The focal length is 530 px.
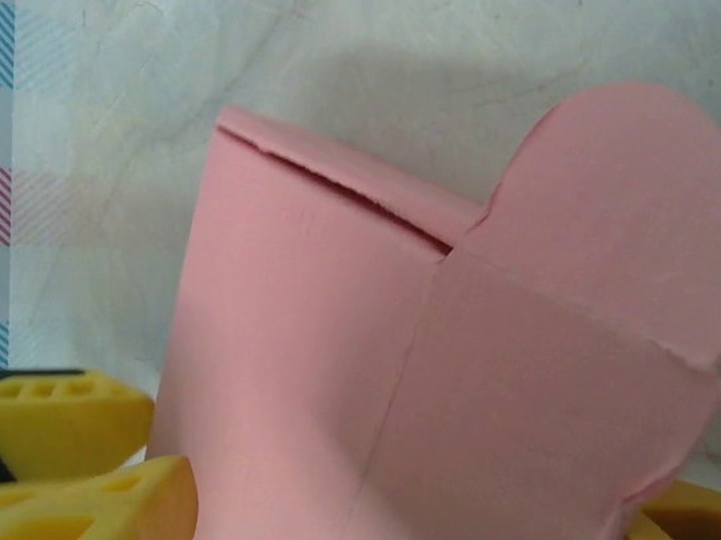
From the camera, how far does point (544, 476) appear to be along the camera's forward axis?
2.66 inches

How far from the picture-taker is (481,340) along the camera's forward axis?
0.246 feet

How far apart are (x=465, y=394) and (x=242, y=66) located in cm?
18.8

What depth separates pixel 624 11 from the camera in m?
0.11

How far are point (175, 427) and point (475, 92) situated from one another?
13.3cm

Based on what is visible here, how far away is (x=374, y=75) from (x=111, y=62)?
240mm

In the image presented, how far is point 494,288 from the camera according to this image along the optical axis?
0.07 meters

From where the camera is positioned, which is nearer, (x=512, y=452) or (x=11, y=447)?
(x=512, y=452)

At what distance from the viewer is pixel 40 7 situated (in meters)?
0.45

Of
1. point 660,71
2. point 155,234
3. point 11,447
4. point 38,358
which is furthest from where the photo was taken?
point 38,358

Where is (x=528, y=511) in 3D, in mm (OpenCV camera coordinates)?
(22, 32, 68)

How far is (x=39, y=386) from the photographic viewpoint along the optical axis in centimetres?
19.0

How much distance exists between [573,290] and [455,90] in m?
0.09

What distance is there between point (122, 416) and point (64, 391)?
0.077 feet

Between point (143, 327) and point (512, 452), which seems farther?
point (143, 327)

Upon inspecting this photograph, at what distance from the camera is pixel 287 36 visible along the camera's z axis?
7.78 inches

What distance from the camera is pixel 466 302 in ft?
0.25

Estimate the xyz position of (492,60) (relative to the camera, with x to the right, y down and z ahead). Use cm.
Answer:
(3.4, -5.4, 13.5)

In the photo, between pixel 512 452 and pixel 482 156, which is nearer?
pixel 512 452

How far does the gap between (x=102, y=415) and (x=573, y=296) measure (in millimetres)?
175

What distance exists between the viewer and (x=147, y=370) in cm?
28.8

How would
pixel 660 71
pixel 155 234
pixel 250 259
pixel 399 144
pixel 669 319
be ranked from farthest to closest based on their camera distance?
pixel 155 234
pixel 399 144
pixel 250 259
pixel 660 71
pixel 669 319

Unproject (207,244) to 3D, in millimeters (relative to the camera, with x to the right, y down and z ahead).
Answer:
(-44, -7, 151)
